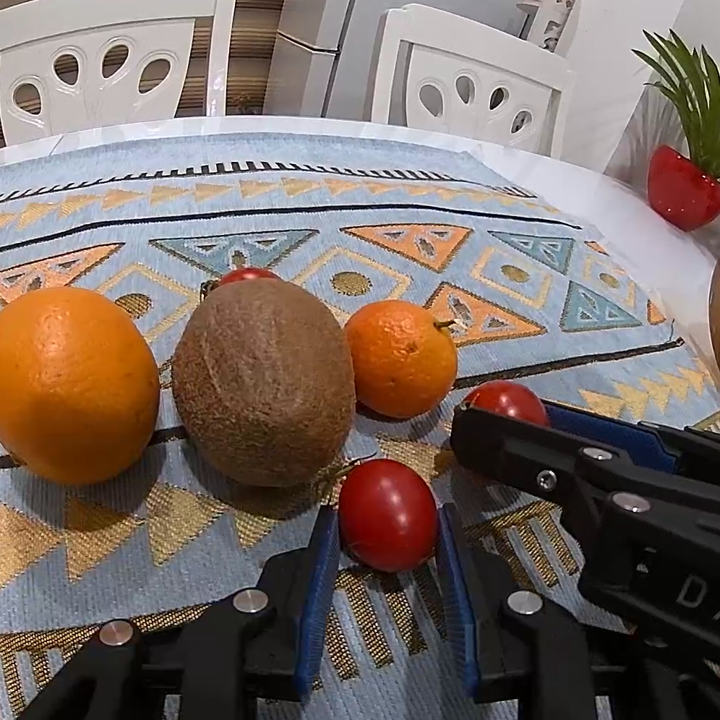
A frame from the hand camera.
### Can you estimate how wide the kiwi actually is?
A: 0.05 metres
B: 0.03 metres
A

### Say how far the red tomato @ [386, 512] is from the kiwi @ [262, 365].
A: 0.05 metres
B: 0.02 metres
A

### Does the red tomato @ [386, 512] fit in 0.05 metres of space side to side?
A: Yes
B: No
A

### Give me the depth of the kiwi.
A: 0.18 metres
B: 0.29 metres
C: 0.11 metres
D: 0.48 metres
C

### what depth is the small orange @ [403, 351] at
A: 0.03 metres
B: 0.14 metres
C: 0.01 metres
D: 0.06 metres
B

